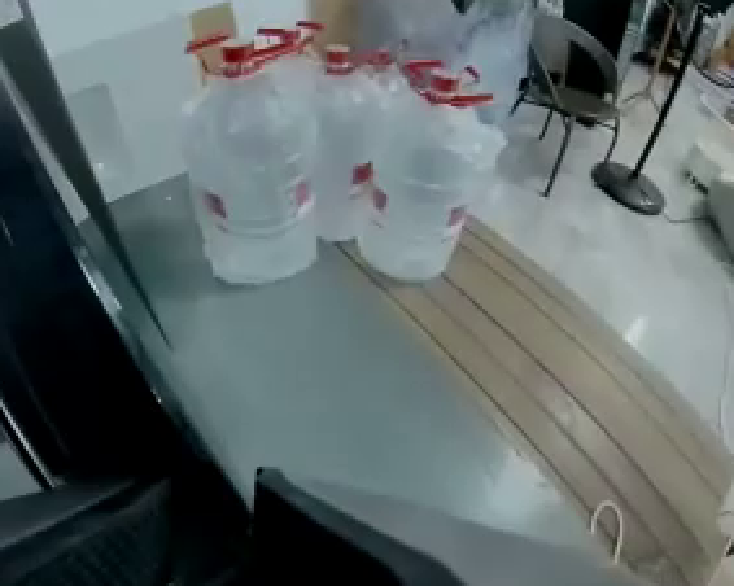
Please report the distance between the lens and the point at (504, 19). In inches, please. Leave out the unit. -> 49.3
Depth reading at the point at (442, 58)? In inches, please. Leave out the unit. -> 49.6
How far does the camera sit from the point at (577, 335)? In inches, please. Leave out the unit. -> 42.3
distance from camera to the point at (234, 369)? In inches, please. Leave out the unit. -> 29.4
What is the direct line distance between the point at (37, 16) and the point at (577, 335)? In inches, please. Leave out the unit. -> 69.1
